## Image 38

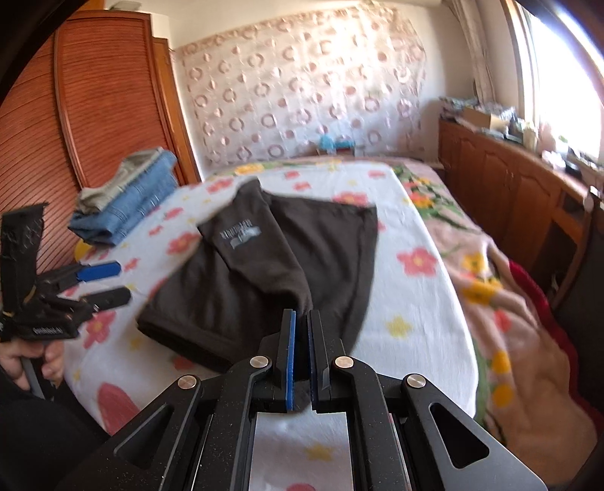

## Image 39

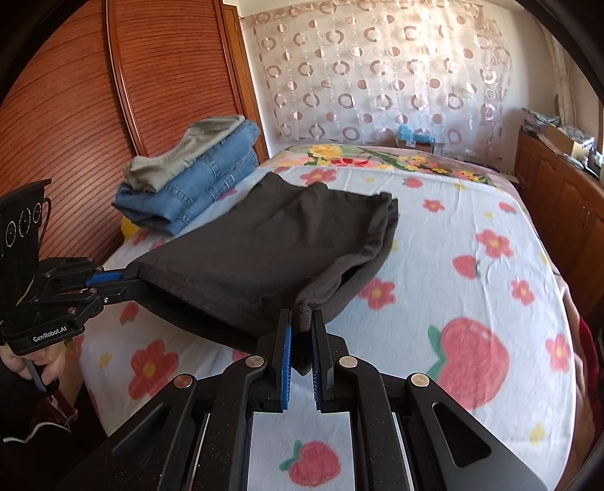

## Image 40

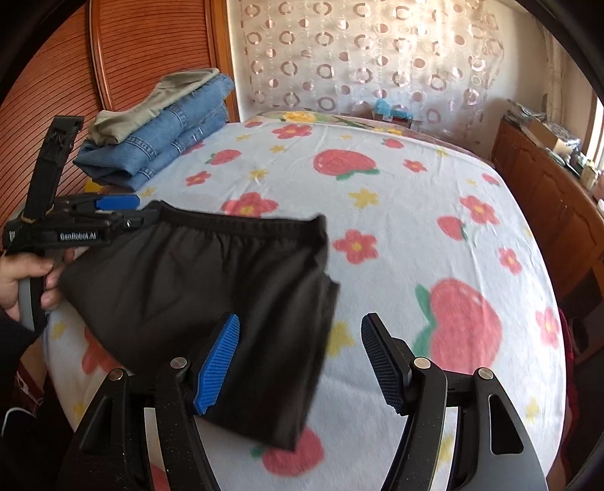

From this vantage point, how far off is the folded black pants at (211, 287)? 16.3 centimetres
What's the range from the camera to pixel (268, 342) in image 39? 9.5 centimetres
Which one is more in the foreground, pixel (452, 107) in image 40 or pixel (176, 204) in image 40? pixel (176, 204) in image 40
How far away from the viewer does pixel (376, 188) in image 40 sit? 24.4 centimetres
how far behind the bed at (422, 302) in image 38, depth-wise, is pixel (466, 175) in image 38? 126.5 centimetres
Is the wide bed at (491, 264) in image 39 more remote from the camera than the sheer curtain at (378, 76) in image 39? nope
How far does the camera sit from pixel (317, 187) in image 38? 40.4 centimetres
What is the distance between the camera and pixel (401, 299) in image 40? 15.8 centimetres
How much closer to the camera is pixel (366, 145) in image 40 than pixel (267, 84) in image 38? 147.4 centimetres
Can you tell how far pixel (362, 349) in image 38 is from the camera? 16.3 centimetres
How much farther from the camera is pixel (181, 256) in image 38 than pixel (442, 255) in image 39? 7.2 centimetres
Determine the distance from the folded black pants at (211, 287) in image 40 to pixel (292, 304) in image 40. 6.1 centimetres
